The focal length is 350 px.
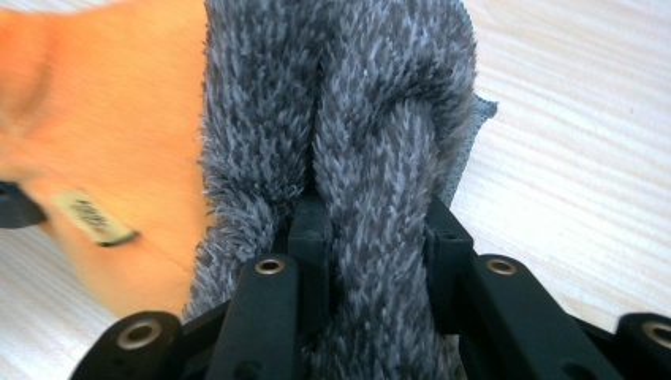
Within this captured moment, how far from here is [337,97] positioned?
0.256ft

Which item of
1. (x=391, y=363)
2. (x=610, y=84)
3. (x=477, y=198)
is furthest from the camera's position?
(x=610, y=84)

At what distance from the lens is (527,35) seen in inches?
9.22

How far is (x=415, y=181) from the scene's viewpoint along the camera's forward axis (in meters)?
0.077

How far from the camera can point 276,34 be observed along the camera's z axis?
7.5 cm

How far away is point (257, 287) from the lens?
0.064 meters

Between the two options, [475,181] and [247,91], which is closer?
[247,91]

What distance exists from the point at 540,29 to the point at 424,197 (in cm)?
22.9

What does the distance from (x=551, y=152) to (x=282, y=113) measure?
18.0cm

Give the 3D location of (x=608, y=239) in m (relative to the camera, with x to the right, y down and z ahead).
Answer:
(0.143, 0.026, 0.178)

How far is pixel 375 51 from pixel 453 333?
0.065 metres

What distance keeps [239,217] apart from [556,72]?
230 mm

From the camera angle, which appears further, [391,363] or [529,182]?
[529,182]

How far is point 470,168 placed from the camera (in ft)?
0.636

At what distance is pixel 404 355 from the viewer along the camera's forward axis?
7.0 cm

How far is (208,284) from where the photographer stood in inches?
3.66

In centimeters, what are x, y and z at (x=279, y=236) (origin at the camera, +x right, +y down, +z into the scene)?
(-1.5, 1.2, 9.1)

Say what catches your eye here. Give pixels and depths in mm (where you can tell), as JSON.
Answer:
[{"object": "tag", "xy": [94, 216]}, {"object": "orange toy", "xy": [111, 119]}, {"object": "grey hat", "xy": [372, 159], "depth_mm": 79}]
